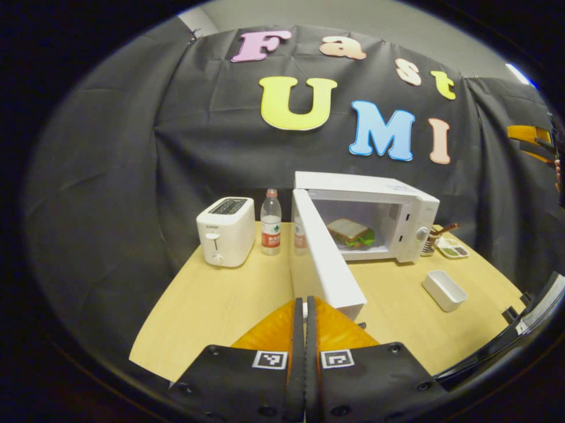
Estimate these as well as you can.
the spot at (x=220, y=344) observed depth: 274 mm
depth at the spot at (x=440, y=299): 322 mm
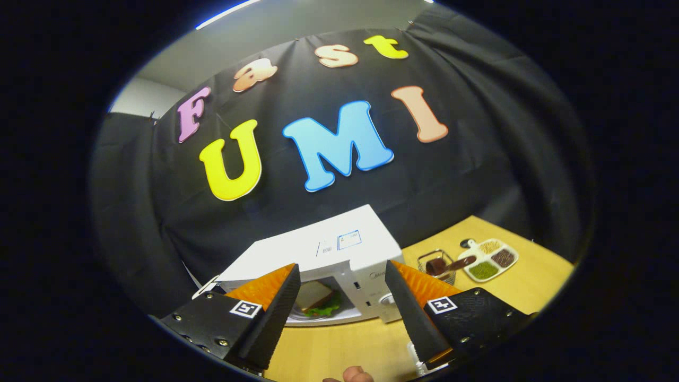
the spot at (x=410, y=205) observed depth: 585 mm
depth at the spot at (x=257, y=298): 78 mm
